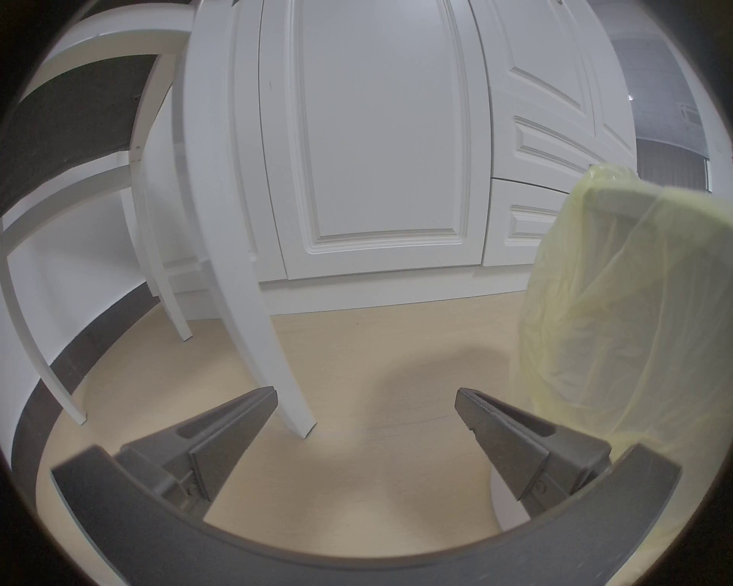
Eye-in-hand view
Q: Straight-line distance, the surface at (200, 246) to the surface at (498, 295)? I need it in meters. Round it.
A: Roughly 0.55m
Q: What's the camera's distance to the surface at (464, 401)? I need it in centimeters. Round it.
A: Roughly 8cm
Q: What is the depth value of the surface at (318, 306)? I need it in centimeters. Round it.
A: Roughly 42cm
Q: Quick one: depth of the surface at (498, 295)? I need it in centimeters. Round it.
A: Roughly 44cm
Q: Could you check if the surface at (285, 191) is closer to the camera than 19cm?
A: No
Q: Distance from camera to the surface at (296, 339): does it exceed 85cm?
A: No
